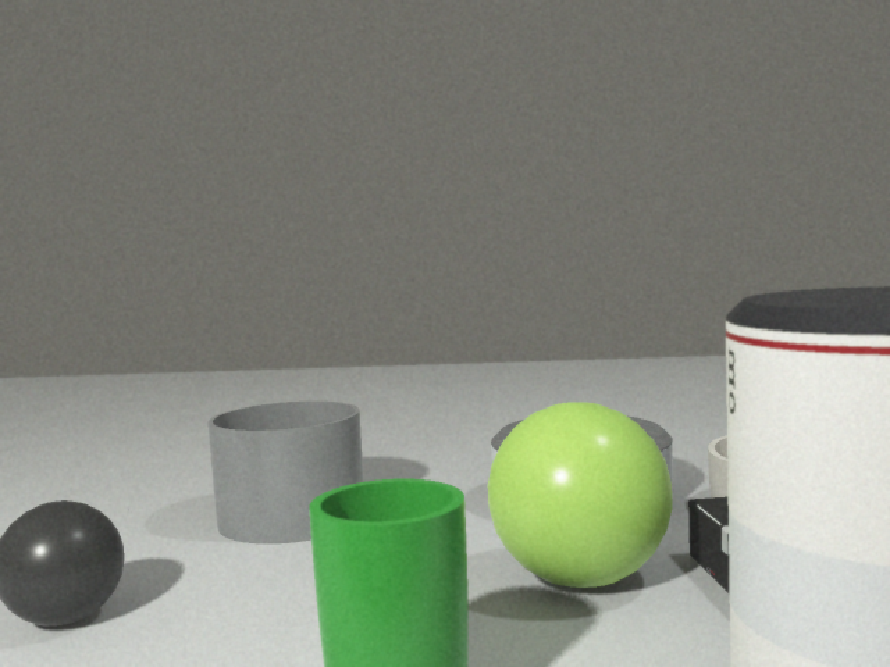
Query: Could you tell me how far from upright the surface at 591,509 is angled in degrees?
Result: 8 deg
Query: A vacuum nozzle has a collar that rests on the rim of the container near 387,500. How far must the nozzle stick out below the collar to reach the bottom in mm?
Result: 58 mm
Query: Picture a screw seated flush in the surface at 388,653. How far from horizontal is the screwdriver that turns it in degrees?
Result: 2 deg
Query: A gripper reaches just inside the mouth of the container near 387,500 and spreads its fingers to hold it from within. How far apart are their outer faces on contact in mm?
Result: 34 mm
